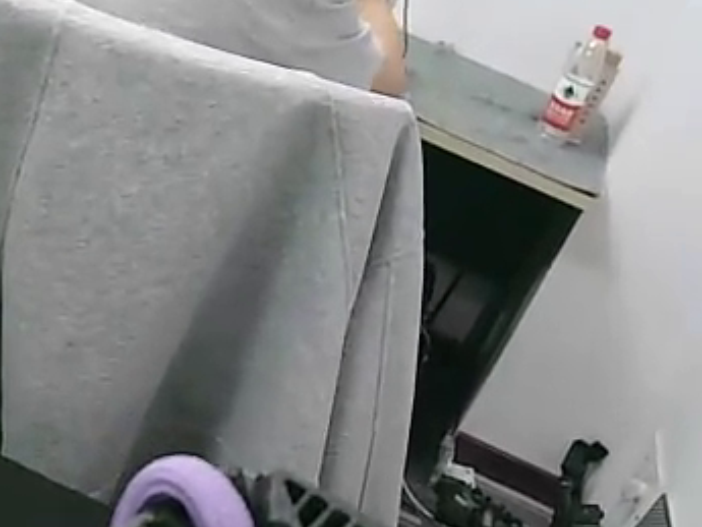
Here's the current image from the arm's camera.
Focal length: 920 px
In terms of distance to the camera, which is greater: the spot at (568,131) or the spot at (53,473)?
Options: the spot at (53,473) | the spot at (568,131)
the spot at (568,131)
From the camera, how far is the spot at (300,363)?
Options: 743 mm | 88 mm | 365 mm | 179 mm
743 mm
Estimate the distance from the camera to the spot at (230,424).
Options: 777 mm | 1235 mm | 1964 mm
777 mm
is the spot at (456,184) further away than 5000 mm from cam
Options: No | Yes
No
